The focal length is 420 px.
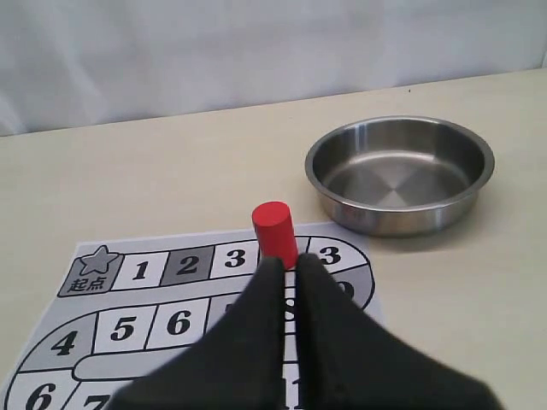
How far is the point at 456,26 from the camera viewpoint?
0.624 m

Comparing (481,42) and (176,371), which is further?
(481,42)

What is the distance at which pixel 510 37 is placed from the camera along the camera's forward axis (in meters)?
0.633

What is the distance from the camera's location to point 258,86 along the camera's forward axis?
2.257ft

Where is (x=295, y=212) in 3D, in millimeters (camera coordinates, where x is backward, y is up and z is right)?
(-446, -25, 24)

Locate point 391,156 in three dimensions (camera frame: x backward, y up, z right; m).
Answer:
(-0.498, 0.037, 0.139)

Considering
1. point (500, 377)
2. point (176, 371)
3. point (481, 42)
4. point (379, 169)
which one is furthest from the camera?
point (481, 42)

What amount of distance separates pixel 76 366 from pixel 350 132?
354 millimetres

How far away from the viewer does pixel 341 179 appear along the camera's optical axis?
1.563 feet

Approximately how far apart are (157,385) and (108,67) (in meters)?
0.699

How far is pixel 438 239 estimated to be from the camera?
1.256 feet

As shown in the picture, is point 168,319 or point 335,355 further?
point 168,319

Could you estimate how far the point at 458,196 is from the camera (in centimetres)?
35.3

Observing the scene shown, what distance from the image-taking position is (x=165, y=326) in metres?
0.349

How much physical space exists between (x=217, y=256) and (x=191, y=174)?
0.167 metres

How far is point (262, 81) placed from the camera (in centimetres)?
68.2

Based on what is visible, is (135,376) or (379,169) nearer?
(135,376)

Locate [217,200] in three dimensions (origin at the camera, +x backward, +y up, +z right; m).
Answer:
(-0.485, -0.014, -0.064)

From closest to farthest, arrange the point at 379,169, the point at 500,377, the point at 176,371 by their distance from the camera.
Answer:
the point at 176,371
the point at 500,377
the point at 379,169

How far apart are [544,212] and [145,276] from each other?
375 millimetres

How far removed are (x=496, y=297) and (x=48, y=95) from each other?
0.705m

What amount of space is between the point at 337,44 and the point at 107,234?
1.402 feet

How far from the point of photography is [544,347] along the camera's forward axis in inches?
11.28
